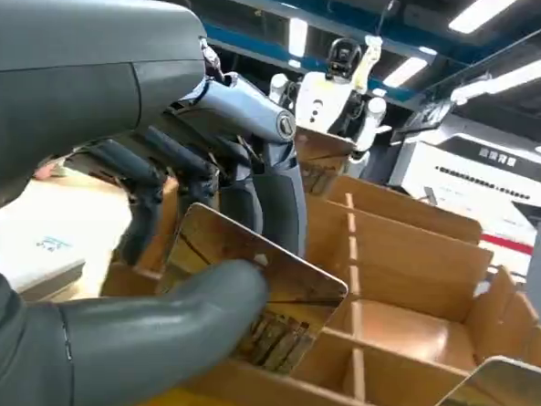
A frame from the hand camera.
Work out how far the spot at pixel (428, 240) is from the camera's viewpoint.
Roughly 23.5 cm.
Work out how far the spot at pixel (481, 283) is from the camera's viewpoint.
Roughly 24.5 cm.
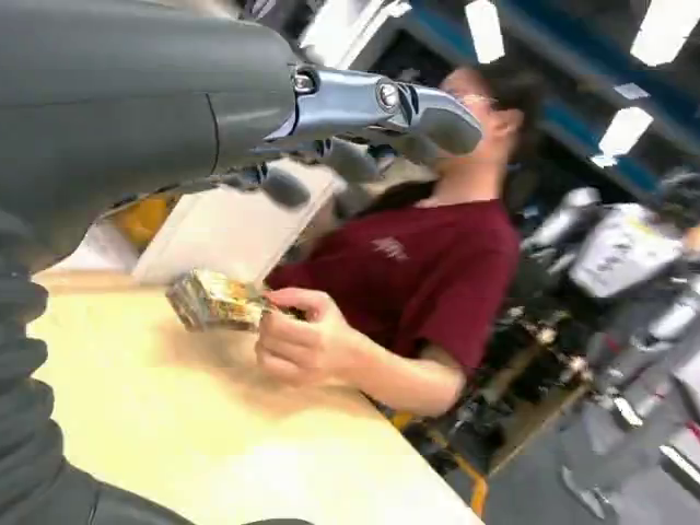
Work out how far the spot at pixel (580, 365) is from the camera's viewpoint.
Roughly 209.0 cm.
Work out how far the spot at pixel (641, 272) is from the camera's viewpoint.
Roughly 187.7 cm.
